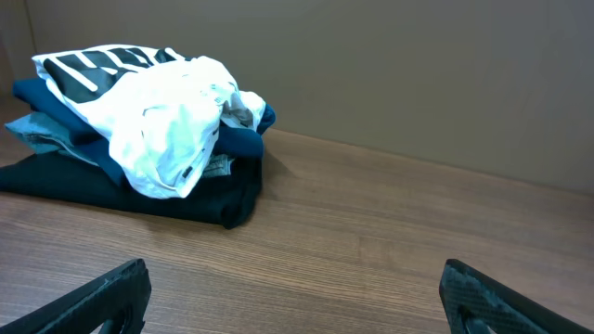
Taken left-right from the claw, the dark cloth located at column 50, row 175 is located 11 in left.
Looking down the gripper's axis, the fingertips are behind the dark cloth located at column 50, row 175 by 9 in.
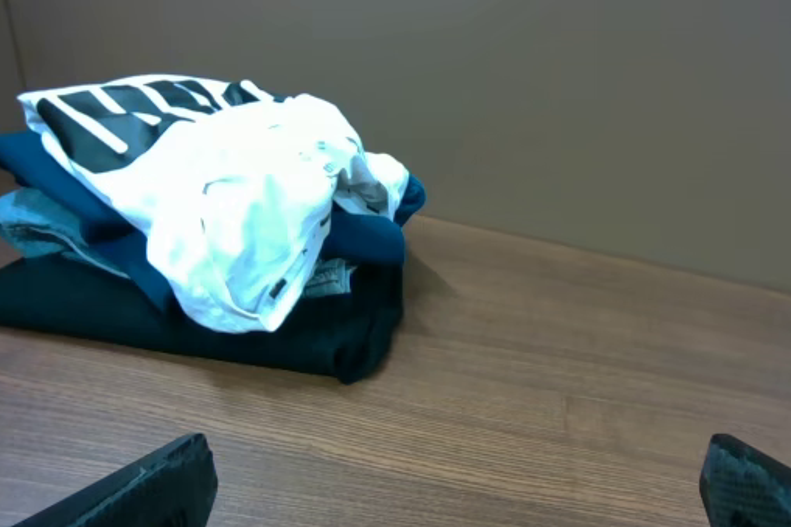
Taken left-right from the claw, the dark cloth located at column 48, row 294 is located 11 in left.
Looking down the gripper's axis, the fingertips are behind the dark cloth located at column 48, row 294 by 9 in.
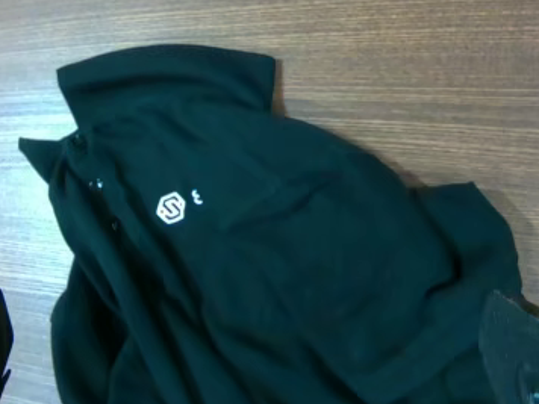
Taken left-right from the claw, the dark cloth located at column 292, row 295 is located 1 in right.
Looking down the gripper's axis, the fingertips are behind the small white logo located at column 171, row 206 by 10 in.
